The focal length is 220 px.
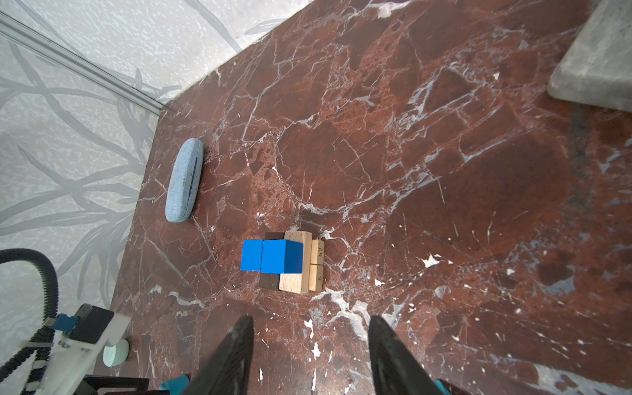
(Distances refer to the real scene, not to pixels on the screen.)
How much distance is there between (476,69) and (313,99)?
190 millimetres

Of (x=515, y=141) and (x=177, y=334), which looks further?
(x=177, y=334)

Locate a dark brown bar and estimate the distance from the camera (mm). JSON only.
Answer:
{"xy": [270, 282], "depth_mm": 248}

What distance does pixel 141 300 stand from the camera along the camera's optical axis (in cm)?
46.4

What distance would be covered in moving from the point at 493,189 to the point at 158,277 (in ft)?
1.792

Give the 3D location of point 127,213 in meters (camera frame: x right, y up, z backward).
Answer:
(-0.534, -0.040, -0.657)

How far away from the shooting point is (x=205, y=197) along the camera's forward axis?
419 mm

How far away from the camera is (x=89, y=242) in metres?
0.587

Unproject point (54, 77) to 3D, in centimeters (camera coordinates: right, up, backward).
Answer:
(-63.3, 28.5, -55.6)

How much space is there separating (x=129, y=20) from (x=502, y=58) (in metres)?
0.670

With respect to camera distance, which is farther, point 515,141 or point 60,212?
point 60,212

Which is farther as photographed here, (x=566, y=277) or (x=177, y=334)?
(x=177, y=334)

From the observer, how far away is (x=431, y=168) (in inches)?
8.32

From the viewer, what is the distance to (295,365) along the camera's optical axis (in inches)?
9.43

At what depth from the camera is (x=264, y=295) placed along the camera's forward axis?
287 mm

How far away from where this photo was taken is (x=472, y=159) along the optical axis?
0.194 meters

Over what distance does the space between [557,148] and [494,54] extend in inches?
3.86

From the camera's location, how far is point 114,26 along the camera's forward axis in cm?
49.1
